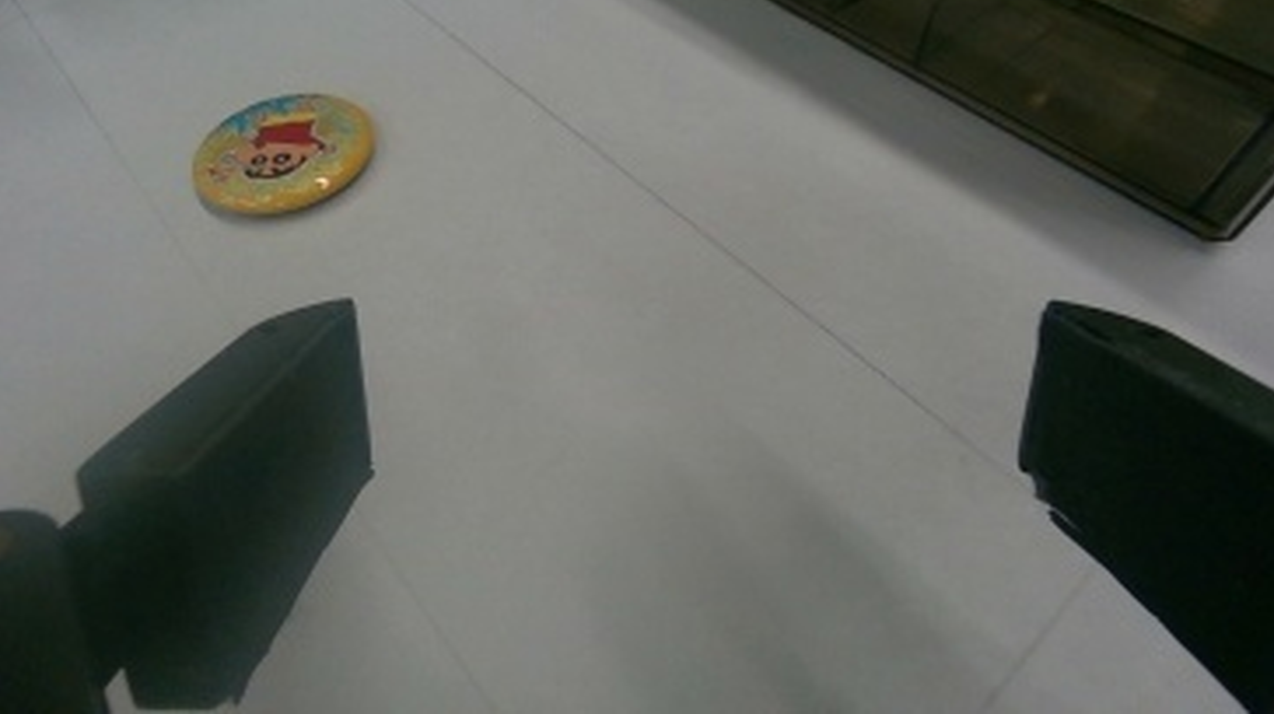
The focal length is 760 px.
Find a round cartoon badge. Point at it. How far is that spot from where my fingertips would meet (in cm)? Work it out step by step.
Where the fingertips would meet: pixel (685, 337), depth ≈ 11.2 cm
Round cartoon badge: pixel (285, 155), depth ≈ 18.3 cm
Forward = object depth - fingertip depth = 18.3 - 11.2 = 7.1 cm
Right of the fingertips ≈ -9.1 cm
Down from the fingertips ≈ -4.0 cm
Straight-line distance = √(forward² + right² + down²) = √(7.1² + (-9.1)² + (-4.0)²) = 12.2 cm
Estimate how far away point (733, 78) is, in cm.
20.5
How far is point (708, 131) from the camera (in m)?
0.193
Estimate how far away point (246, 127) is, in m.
0.191
